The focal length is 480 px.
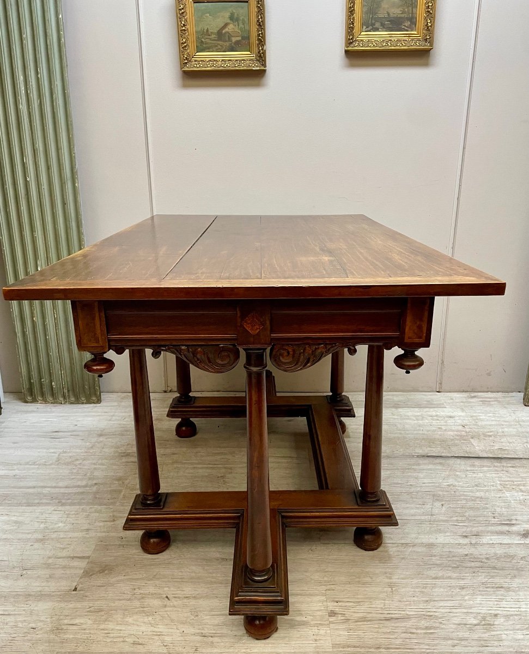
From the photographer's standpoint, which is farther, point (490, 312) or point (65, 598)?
point (490, 312)

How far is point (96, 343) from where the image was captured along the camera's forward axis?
3.83 feet

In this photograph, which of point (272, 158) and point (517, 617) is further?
point (272, 158)

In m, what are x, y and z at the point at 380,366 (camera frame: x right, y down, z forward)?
(0.36, 0.12, 1.47)

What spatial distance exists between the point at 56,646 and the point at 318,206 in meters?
2.14

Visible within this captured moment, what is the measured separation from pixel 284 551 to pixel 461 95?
2269 millimetres

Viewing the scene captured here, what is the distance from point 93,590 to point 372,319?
1.15 metres

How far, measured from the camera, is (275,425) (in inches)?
96.9

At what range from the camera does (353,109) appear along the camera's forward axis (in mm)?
2420

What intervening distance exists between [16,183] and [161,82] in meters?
0.89

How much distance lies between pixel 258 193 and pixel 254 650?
2018mm

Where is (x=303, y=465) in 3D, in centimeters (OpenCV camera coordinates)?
(17, 60, 209)

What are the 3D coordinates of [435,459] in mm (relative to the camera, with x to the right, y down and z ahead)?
(757, 587, 2121)

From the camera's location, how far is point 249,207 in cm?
256

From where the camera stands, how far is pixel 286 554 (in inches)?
56.7

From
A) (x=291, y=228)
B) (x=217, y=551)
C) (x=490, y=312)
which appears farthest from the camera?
(x=490, y=312)

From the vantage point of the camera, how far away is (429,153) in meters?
2.47

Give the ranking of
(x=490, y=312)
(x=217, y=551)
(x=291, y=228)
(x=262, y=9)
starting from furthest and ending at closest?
1. (x=490, y=312)
2. (x=262, y=9)
3. (x=291, y=228)
4. (x=217, y=551)

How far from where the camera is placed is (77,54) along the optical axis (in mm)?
2348

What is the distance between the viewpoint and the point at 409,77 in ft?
7.79

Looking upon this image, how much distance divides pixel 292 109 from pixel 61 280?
176 centimetres

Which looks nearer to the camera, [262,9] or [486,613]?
[486,613]

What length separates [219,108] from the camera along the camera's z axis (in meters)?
2.42
